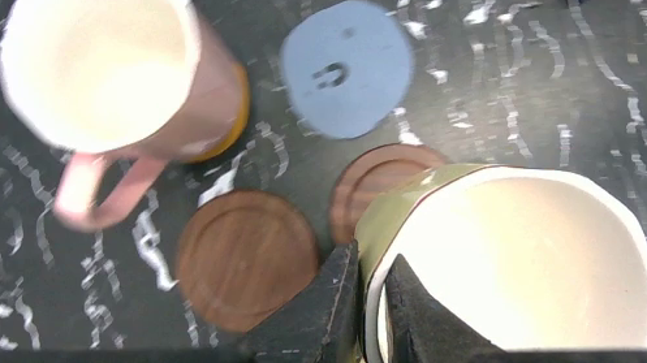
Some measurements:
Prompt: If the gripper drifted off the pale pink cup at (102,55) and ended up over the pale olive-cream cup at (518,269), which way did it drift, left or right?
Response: Right

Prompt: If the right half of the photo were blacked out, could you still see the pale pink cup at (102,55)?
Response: Yes

